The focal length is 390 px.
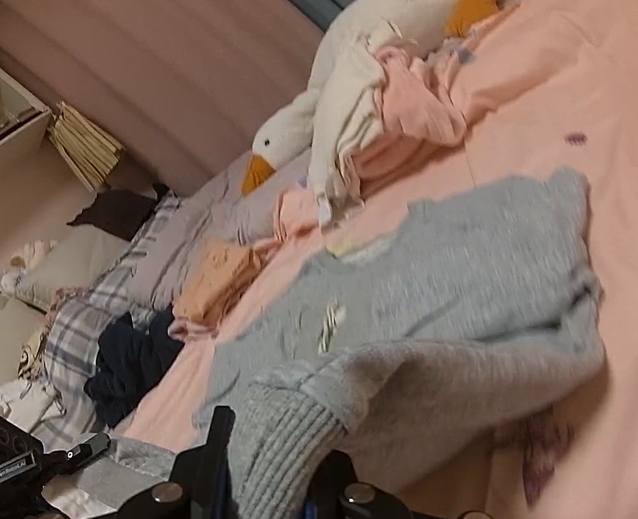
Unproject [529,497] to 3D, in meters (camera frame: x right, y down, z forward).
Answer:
(0.107, 0.106, 0.141)

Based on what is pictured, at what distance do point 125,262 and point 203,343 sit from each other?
713 mm

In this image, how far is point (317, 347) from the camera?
1.193ft

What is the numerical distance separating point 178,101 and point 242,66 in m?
0.327

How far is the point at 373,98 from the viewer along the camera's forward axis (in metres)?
0.468

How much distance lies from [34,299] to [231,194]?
841mm

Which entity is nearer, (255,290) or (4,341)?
(255,290)

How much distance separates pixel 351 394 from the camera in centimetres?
8.7

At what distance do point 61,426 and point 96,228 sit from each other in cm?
90.7

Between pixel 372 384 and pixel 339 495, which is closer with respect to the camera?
pixel 339 495

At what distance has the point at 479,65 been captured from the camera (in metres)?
0.471

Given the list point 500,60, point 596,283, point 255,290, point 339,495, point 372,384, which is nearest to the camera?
point 339,495

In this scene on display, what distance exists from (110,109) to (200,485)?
1860mm

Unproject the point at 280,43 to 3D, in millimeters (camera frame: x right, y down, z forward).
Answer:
(-109, -786, 1244)

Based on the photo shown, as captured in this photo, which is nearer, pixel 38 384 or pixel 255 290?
pixel 255 290

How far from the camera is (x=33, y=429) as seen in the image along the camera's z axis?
2.226 ft

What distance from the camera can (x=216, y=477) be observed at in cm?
7.4

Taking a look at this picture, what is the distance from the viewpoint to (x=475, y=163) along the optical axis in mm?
417

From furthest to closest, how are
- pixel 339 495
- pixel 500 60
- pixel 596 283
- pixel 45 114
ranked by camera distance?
pixel 45 114, pixel 500 60, pixel 596 283, pixel 339 495

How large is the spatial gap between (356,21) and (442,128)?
1.542 ft

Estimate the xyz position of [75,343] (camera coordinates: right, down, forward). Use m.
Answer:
(-0.651, 0.207, 0.878)

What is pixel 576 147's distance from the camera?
296 mm

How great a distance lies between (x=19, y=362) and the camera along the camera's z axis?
90.4 centimetres
